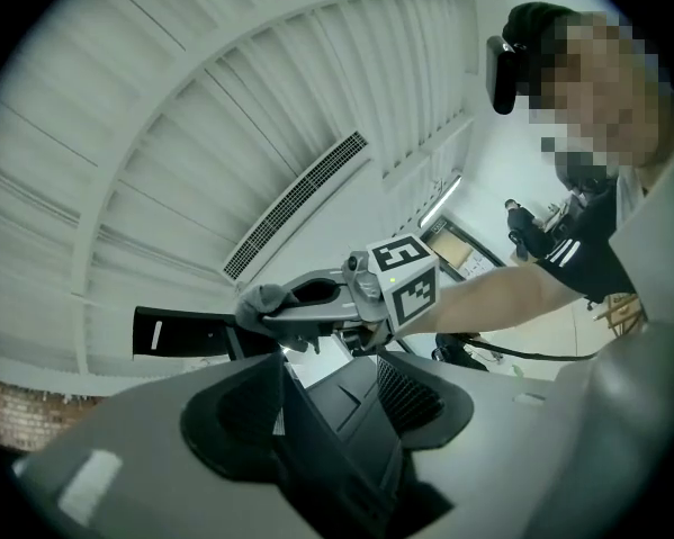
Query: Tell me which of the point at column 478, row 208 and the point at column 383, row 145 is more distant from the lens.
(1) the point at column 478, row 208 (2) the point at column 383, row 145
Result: 1
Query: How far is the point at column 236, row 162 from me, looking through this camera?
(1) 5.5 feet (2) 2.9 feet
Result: 2
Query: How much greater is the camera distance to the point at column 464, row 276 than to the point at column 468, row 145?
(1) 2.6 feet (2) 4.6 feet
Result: 1
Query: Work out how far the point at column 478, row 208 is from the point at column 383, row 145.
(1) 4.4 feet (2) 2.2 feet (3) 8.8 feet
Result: 3
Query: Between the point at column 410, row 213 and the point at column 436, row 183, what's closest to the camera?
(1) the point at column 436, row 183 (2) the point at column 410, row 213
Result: 1
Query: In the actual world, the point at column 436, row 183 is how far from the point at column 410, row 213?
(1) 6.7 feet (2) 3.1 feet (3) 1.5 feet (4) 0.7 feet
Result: 2
